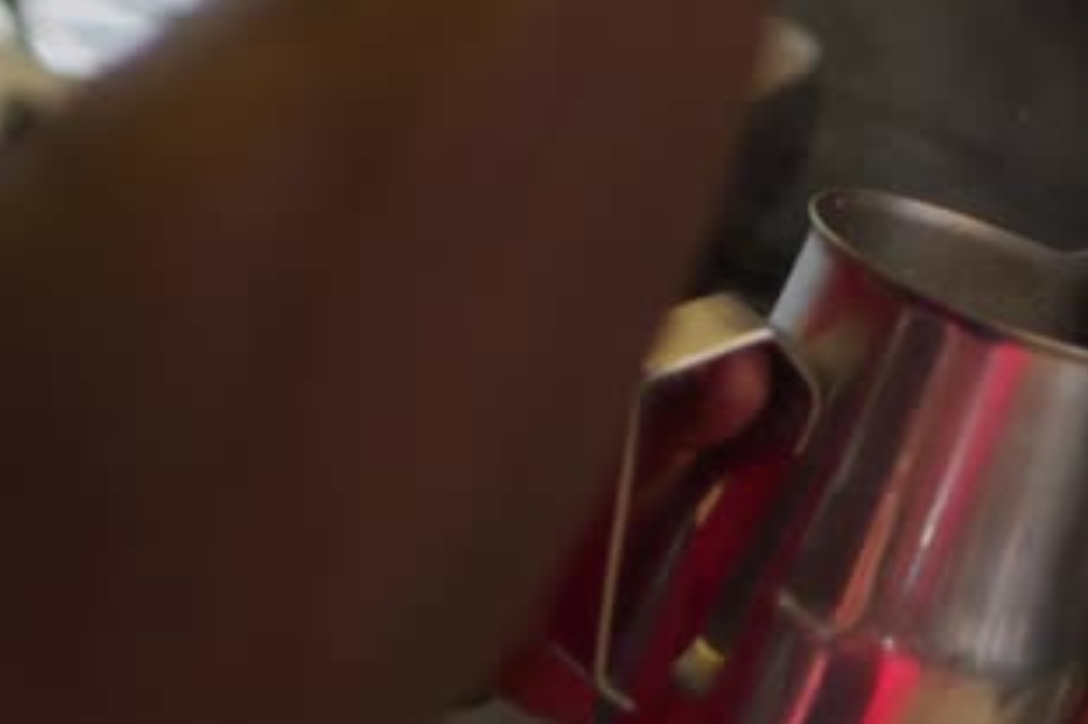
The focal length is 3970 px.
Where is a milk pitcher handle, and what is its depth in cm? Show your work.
Pixel: (694, 480)
Edges: (603, 701), (750, 309)
Size in pixels = √((750 - 603)² + (701 - 309)²) = 419 px
True size ≈ 11.7 cm
Distance from the camera = focal length × true size / size in pixels = 3970 × 11.7 / 419 = 110.9 cm
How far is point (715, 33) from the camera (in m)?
0.82
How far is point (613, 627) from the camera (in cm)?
113.0
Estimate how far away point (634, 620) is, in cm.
112.9
